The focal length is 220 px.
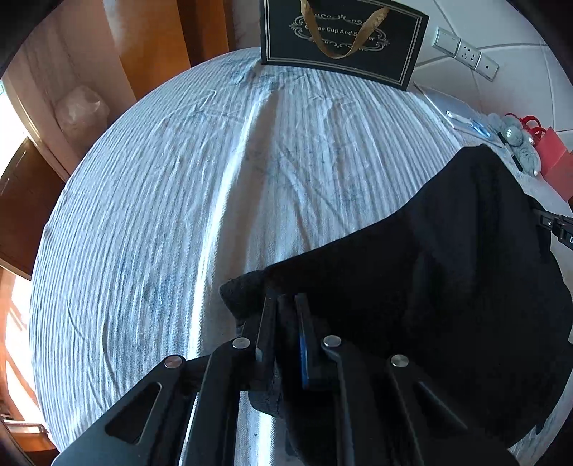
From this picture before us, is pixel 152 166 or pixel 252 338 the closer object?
pixel 252 338

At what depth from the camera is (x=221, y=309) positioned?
151 mm

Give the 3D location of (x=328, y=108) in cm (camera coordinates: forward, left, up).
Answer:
(25.2, -5.8, 18.3)

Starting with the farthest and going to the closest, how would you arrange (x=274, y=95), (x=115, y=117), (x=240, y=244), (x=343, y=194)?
(x=115, y=117) > (x=274, y=95) > (x=343, y=194) > (x=240, y=244)

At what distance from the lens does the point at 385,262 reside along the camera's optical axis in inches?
6.58

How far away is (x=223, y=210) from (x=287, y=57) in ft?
1.13

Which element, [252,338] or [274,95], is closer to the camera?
[252,338]

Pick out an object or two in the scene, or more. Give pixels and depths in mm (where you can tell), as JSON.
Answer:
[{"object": "white-and-grey striped sheet", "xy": [172, 201], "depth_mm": 189}, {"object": "black gift bag", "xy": [344, 39]}, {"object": "black garment", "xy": [448, 258]}]

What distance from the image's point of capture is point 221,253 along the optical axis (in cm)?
16.8

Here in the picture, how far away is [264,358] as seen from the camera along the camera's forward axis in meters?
0.07

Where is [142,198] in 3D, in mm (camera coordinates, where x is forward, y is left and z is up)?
(192, 148, 48)

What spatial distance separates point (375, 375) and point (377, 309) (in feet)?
0.32

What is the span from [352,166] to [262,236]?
0.12 meters

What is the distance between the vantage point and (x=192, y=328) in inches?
5.69

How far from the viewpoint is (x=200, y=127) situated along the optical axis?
0.24 meters

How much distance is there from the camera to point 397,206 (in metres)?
0.19

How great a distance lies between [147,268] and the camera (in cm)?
16.2

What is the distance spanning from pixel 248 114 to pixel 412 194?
0.22 meters
